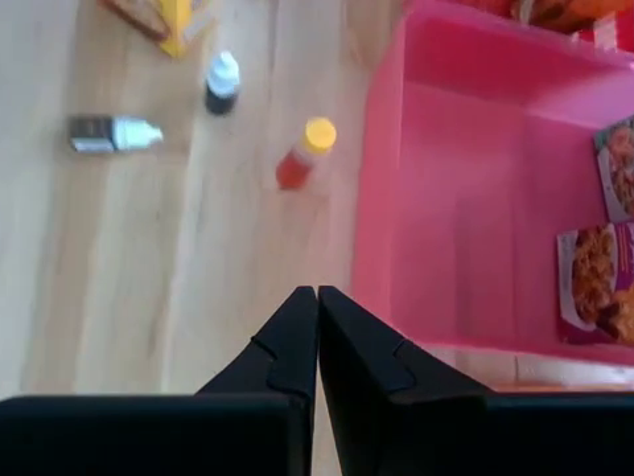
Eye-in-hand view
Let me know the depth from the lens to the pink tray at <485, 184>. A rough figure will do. 31 centimeters
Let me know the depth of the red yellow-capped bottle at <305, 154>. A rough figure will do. 22 centimeters
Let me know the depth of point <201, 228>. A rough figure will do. 25 centimeters
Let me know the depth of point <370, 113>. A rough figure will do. 28 centimeters
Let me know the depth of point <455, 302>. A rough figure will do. 29 centimeters
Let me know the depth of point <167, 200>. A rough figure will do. 25 centimeters
